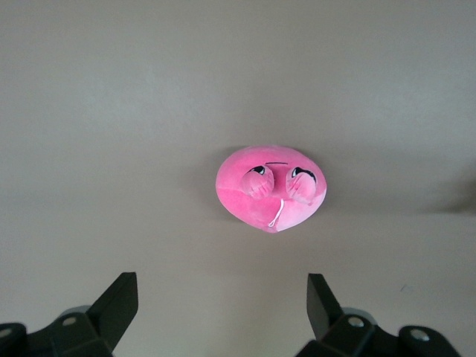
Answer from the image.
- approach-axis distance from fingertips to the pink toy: 25 cm
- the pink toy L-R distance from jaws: Right by 5 cm
